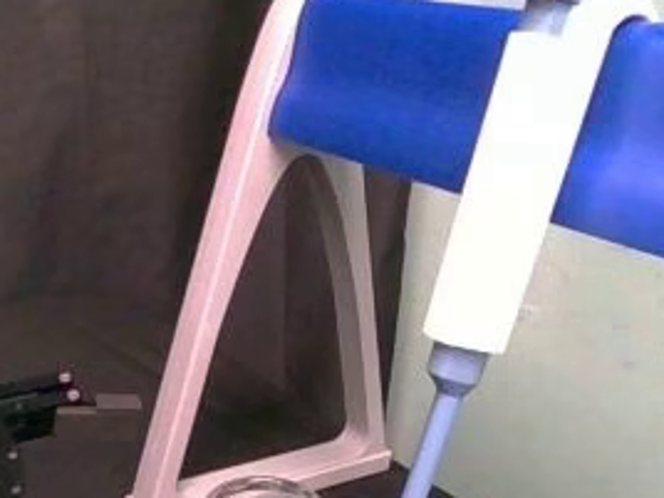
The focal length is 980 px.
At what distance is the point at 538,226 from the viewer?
1.075 feet

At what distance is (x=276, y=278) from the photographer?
3.028 ft

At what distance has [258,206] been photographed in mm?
471

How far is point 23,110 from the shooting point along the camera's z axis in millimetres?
736

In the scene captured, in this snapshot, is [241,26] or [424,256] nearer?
[241,26]

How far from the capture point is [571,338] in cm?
84.3

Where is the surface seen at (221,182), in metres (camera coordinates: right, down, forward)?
(-0.053, -0.032, 0.470)

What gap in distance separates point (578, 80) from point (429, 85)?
0.08 meters

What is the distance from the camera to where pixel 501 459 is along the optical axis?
92.0cm

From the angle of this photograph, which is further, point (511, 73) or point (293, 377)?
point (293, 377)

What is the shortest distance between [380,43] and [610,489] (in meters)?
0.55

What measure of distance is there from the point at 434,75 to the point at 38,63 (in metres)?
0.43

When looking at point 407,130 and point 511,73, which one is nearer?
point 511,73

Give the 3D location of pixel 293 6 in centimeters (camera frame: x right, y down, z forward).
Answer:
(-1.9, -11.0, 45.4)

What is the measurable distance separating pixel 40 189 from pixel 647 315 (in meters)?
0.48

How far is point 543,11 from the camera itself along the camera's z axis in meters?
0.32

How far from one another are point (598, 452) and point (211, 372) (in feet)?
1.17

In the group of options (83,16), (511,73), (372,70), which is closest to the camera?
(511,73)

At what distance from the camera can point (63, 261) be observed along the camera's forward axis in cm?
79.2

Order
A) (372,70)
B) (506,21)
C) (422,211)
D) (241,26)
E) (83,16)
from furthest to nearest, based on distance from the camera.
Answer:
(422,211) > (241,26) > (83,16) > (372,70) > (506,21)

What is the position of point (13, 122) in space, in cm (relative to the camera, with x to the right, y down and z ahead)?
(-24.5, -9.8, 73.4)

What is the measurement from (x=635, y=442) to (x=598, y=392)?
4.8 centimetres

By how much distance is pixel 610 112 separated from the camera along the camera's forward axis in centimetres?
33.3
